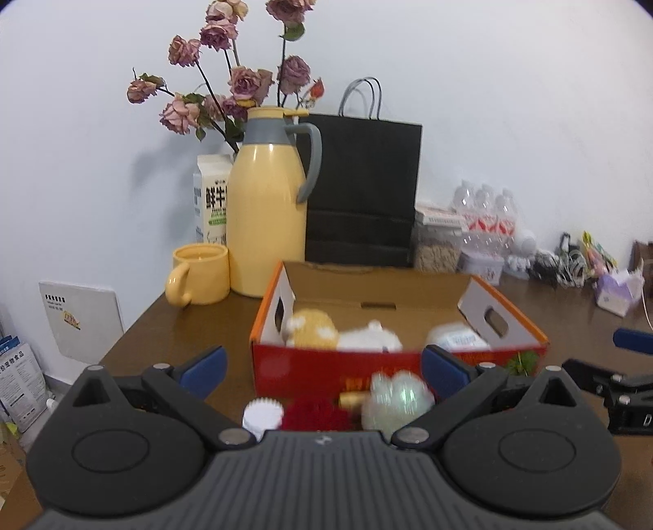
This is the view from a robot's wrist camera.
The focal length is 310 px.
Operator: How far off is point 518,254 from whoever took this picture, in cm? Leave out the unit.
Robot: 70.6
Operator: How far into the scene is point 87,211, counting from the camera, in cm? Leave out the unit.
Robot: 69.6
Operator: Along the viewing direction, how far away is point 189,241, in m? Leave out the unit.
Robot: 0.738
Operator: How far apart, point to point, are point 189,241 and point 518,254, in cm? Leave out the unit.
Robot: 88.1
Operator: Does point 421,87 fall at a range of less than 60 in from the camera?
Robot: yes
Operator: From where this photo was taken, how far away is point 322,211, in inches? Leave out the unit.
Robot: 24.0
